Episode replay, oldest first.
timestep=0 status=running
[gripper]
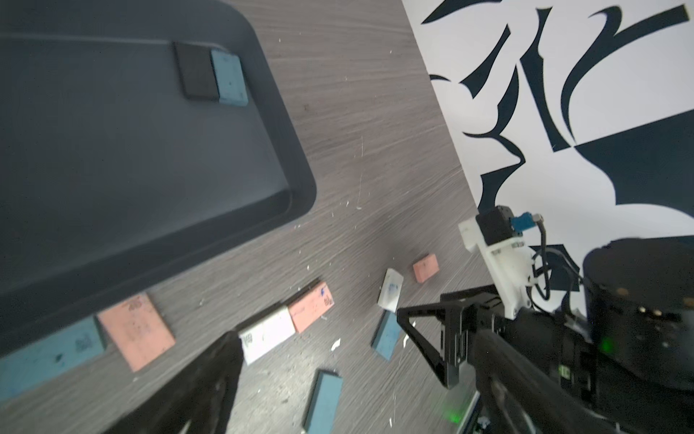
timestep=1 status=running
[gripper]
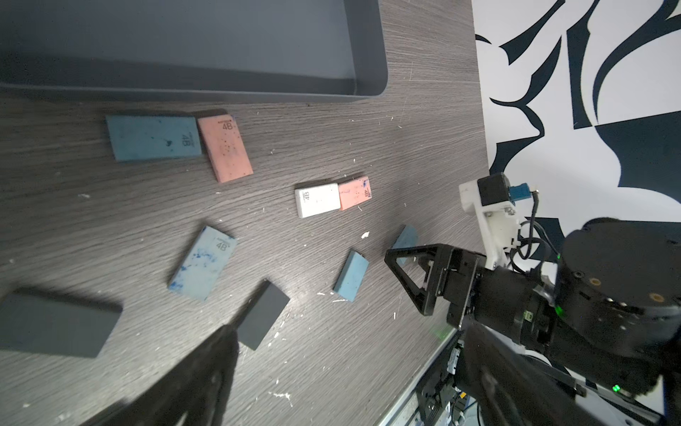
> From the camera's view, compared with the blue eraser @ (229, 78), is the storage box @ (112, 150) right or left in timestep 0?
left
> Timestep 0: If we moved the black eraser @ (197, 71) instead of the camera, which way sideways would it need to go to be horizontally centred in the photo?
right
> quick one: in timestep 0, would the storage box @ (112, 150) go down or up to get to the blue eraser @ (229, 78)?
up
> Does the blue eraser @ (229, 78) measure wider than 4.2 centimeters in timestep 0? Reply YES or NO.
NO
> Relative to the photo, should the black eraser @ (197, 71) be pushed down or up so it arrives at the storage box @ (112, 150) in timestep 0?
down
